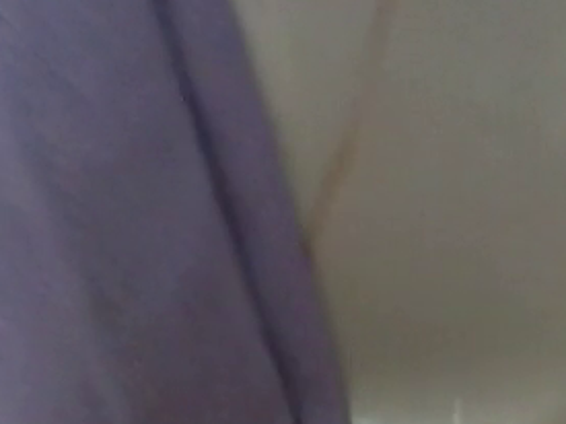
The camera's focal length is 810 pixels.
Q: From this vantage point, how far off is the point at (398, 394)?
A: 9.1 cm
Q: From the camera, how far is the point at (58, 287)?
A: 9.2 cm
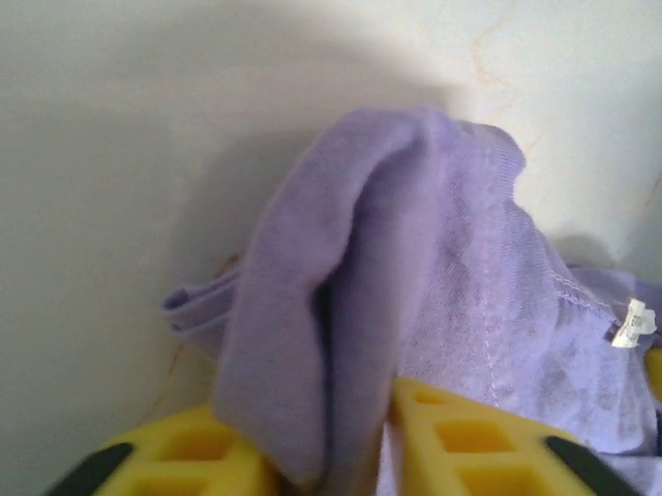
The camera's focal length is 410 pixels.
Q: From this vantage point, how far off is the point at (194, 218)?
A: 7.8 cm
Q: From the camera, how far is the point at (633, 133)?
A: 15.6 cm
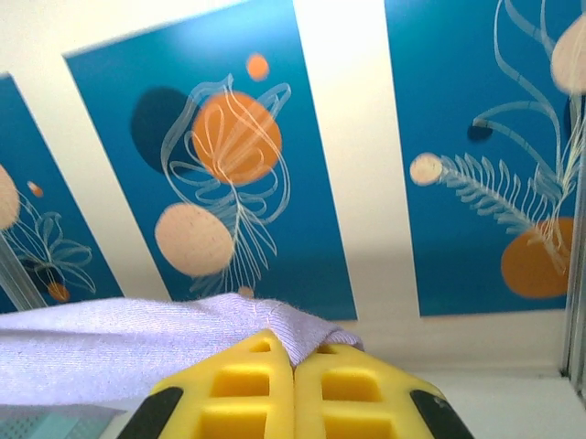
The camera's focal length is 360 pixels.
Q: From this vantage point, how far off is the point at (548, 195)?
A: 56.2 cm
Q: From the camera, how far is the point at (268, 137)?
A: 61.2 cm
